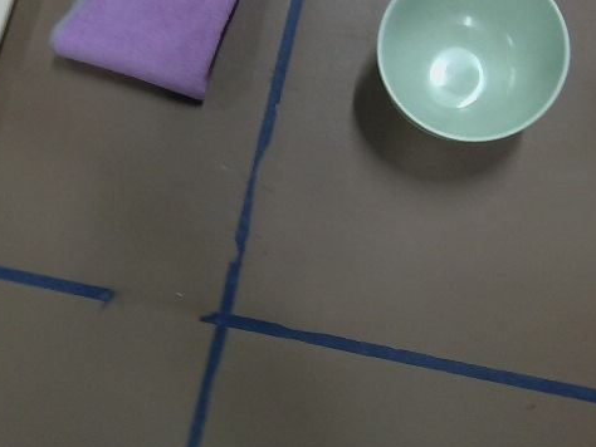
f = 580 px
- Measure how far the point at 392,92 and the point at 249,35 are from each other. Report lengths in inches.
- approximately 5.4 inches
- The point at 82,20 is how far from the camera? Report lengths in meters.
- approximately 0.455 meters
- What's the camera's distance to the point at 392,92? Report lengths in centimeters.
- approximately 40.8 centimeters
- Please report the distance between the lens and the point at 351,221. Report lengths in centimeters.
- approximately 45.6 centimeters
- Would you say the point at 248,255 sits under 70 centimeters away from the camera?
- yes
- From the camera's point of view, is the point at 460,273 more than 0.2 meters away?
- yes
